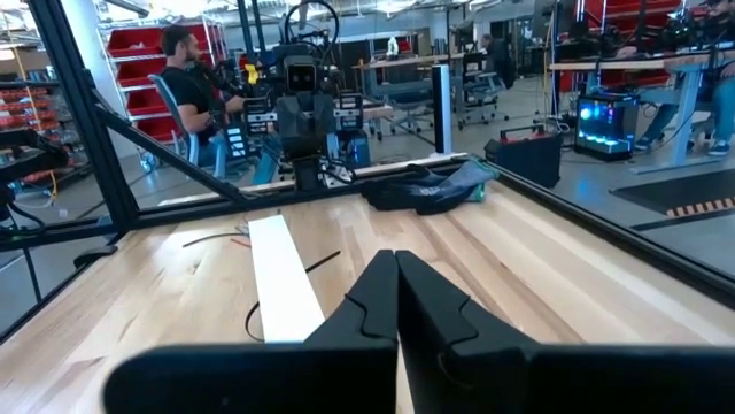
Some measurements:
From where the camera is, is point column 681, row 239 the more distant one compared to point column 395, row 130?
No.

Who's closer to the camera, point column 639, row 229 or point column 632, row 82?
Point column 639, row 229, I think.

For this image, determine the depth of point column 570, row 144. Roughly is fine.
Its depth is about 12 feet.

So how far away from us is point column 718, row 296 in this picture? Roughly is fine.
Its depth is about 1 foot.

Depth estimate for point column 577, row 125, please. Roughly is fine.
Estimated at 11 feet.

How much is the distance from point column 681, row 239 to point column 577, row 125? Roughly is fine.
Looks like 6 feet.

